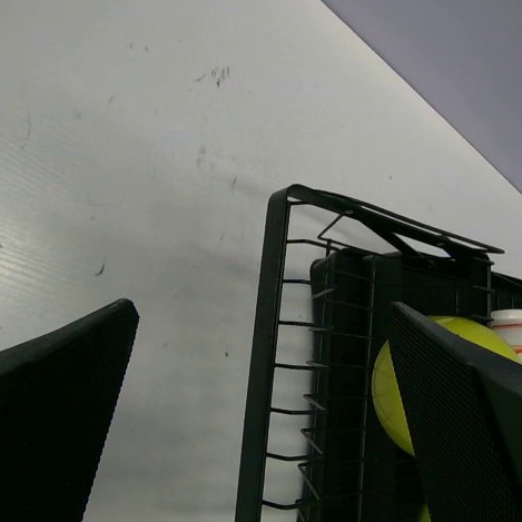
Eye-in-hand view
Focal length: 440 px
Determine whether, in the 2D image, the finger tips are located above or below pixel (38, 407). above
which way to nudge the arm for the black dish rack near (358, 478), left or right right
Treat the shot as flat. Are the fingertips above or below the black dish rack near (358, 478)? above
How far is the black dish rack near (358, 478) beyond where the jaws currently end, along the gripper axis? 0.8 cm
